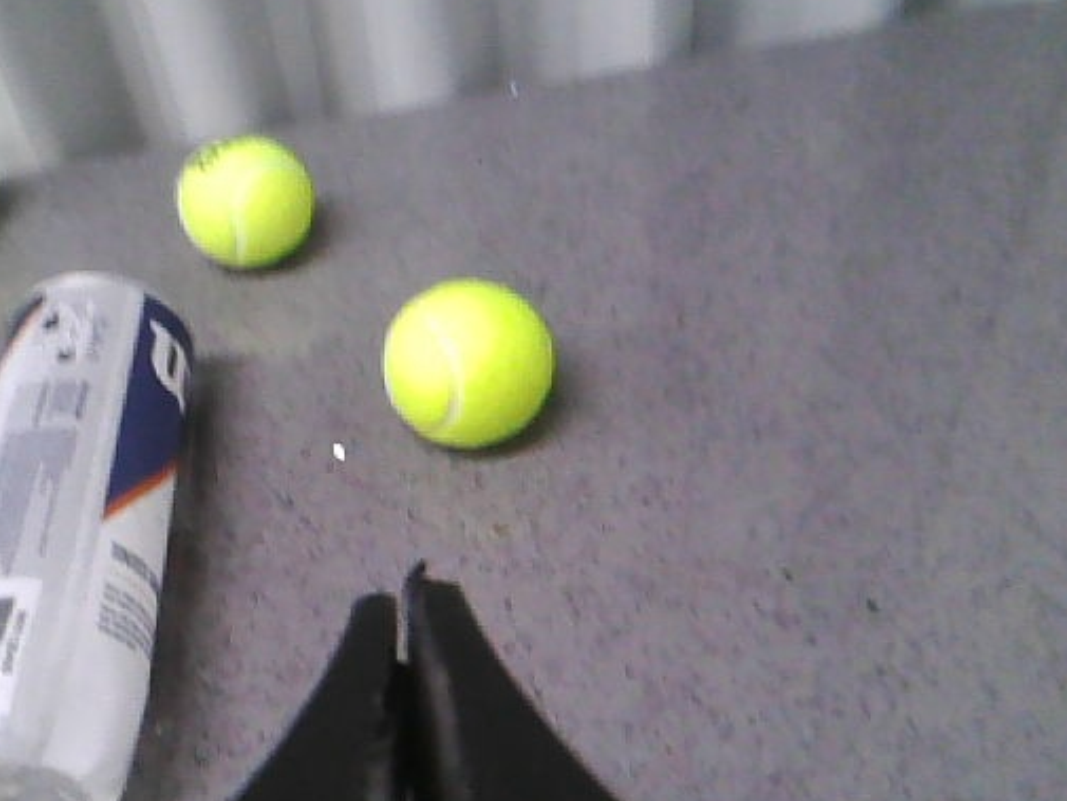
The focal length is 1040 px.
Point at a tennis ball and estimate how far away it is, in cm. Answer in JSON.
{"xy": [470, 343], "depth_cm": 38.8}
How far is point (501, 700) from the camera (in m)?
0.09
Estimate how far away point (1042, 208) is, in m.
0.49
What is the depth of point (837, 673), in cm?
33.1
